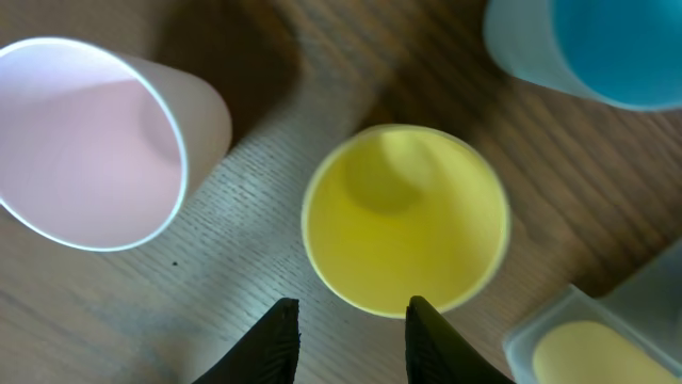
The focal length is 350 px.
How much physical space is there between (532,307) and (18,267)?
0.351 metres

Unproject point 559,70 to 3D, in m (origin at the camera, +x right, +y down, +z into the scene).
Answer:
(0.072, -0.041, 0.114)

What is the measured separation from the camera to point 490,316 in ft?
0.781

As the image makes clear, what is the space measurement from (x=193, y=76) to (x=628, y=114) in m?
0.240

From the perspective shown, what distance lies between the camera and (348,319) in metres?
0.241

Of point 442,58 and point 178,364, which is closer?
point 442,58

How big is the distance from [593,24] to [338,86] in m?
0.128

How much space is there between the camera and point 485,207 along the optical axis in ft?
0.454

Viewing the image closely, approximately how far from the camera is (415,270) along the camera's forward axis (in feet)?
0.539

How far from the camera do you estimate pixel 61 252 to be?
229 mm

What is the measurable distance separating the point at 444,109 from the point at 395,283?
0.102m

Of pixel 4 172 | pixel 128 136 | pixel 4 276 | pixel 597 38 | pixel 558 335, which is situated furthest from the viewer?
pixel 4 276

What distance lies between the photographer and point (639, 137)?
19.8cm

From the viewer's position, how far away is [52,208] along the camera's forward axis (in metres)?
0.136

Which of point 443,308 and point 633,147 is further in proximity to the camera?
point 633,147

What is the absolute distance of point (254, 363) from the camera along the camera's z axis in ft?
0.215

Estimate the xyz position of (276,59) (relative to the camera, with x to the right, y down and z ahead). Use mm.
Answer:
(-37, -73, 188)
